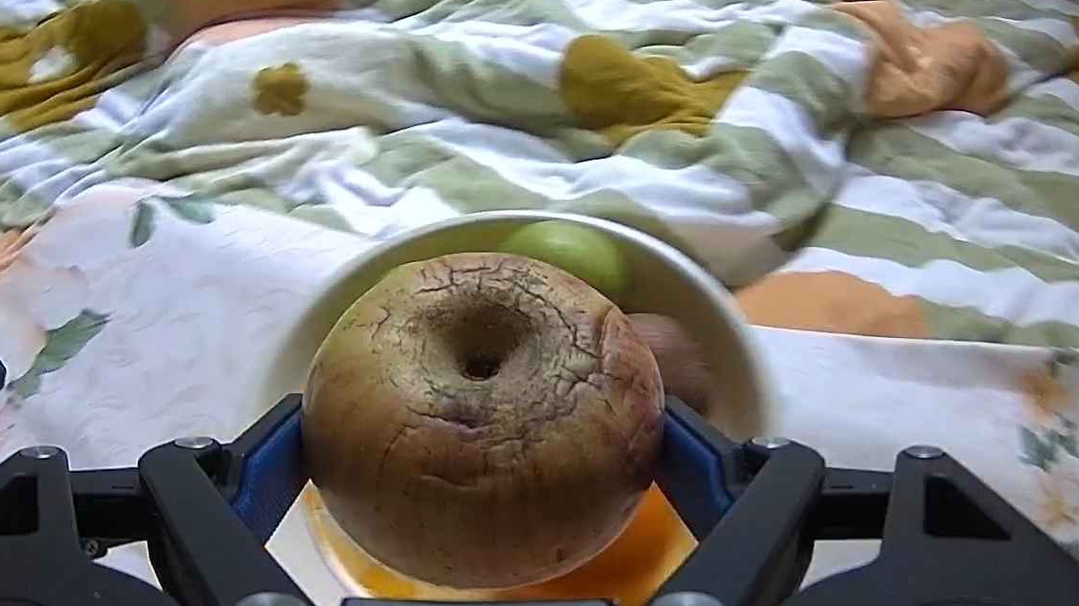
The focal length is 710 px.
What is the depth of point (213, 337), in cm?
31.6
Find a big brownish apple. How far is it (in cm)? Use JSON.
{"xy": [479, 402], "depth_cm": 11.0}
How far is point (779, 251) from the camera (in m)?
0.513
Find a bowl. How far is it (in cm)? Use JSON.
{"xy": [664, 282], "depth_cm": 26.7}
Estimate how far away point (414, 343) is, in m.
0.119
